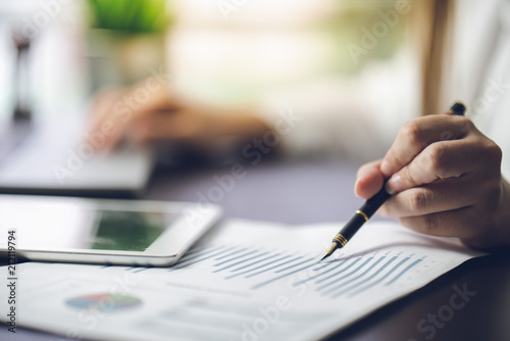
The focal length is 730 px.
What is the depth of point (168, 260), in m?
0.390
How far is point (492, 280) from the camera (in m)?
0.379
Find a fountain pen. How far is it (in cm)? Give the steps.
Pixel: (370, 204)
Edges: (319, 261), (462, 104)
Span in pixels = √((462 - 319)² + (261 - 104)²) = 212 px
Physical span ≈ 12.5 cm
Depth = focal length · physical span / span in pixels = 730 · 12.5 / 212 = 43.0 cm
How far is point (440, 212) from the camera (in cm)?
42.7
